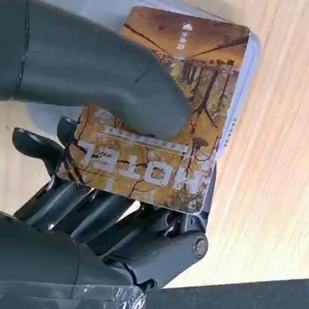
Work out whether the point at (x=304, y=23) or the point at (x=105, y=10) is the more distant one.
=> point at (x=304, y=23)
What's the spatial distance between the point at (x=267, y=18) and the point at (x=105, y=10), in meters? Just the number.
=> 0.110
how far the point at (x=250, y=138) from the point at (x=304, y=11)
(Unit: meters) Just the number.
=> 0.097
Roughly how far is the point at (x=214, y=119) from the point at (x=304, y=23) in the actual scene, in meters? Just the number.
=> 0.164
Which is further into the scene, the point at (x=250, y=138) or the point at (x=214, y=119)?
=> point at (x=250, y=138)
